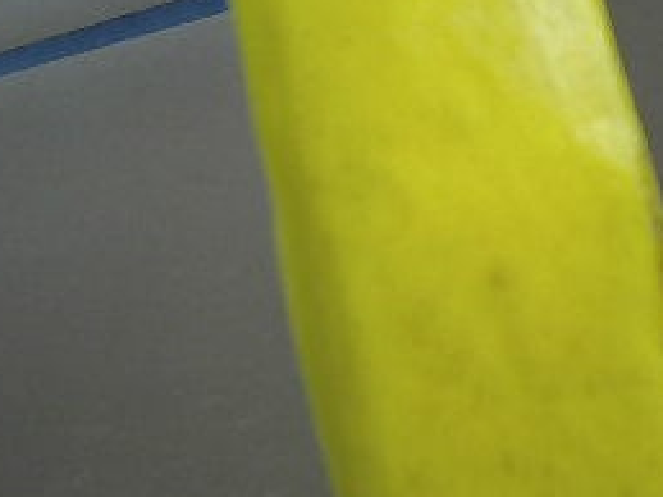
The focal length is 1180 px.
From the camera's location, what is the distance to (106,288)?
439 millimetres

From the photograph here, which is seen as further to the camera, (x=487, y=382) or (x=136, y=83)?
(x=136, y=83)

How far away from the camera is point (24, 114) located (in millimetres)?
473

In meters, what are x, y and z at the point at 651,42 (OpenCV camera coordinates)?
(0.090, -0.058, 0.324)

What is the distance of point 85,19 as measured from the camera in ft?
1.50

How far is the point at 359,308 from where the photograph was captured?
102 mm

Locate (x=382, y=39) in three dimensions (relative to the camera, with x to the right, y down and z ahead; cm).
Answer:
(0.4, -1.8, 10.0)

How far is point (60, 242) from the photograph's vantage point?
0.45m

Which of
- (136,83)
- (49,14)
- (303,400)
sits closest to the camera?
(303,400)

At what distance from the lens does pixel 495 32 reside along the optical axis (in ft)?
0.33

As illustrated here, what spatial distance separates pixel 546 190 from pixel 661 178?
9.13 inches

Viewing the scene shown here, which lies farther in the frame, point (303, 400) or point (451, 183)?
point (303, 400)

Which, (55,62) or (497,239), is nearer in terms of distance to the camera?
(497,239)

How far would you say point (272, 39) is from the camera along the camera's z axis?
10.5 centimetres

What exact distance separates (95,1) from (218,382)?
0.518ft

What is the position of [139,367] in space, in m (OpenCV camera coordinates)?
(-0.066, 0.041, 0.425)

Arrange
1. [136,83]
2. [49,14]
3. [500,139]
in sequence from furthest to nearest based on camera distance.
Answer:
[49,14], [136,83], [500,139]

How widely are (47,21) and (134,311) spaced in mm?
127

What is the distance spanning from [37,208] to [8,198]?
0.02 m

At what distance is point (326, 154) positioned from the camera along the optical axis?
4.05 inches

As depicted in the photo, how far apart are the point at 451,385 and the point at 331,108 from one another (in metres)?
0.03

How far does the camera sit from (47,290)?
0.46 meters

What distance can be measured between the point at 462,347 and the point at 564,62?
0.03 metres
